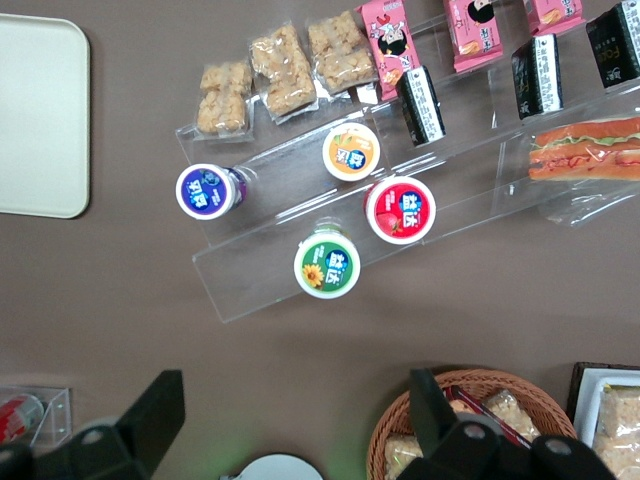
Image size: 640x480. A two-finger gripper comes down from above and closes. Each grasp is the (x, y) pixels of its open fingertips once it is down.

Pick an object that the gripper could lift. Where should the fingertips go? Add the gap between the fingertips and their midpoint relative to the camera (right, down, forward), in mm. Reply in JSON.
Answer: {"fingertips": [[394, 118], [440, 102]], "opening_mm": 52, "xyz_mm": [100, -139, 411]}

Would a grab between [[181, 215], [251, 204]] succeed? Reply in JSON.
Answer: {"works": true}

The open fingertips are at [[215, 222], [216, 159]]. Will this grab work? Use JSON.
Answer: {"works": true}

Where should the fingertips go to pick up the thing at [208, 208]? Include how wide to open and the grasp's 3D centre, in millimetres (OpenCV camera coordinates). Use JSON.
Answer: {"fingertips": [[210, 155], [216, 226]], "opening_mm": 74, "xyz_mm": [-116, -52, 402]}

